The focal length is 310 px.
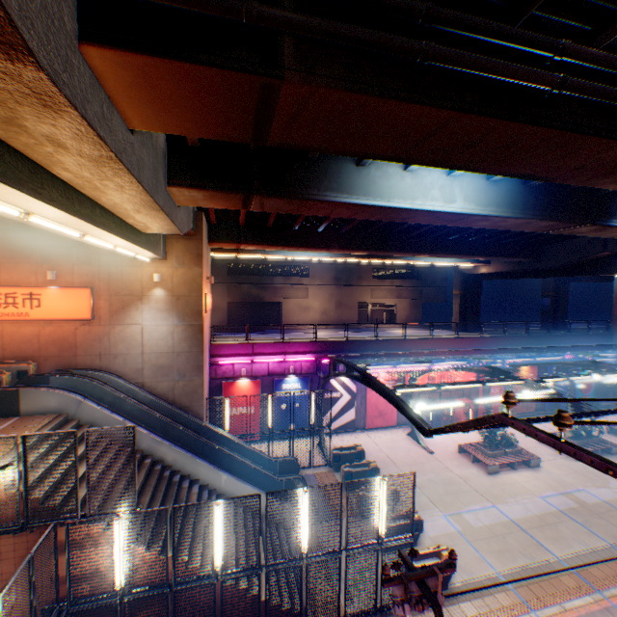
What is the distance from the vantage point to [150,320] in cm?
1611

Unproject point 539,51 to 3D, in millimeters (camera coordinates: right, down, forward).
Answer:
(3783, -4210, 5055)

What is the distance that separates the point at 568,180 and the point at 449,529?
1487 centimetres

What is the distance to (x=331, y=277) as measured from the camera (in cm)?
4447

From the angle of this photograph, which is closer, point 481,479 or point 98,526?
point 98,526

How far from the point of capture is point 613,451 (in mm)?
21125

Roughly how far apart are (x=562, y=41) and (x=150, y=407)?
1728 centimetres

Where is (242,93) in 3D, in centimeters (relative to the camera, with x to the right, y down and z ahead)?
(-99, -324, 464)

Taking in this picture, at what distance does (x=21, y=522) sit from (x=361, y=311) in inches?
1716

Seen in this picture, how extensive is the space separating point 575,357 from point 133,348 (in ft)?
83.1

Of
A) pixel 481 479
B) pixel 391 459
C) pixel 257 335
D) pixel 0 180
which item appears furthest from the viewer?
pixel 257 335

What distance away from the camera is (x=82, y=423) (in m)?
11.7

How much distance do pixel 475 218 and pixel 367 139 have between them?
831 centimetres

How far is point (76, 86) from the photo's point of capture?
3664 mm

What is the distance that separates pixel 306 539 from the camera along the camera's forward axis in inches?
373

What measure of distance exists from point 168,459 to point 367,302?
122 ft

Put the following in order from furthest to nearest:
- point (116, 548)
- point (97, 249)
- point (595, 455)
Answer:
point (97, 249) → point (116, 548) → point (595, 455)

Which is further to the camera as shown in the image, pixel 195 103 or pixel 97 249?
pixel 97 249

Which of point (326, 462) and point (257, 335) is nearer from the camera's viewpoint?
point (326, 462)

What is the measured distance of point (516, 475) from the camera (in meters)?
18.5

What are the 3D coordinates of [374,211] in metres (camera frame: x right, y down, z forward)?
(2.44, -3.58, 11.41)

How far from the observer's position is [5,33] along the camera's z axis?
2.69 m

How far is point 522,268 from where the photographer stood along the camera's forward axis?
28.2m
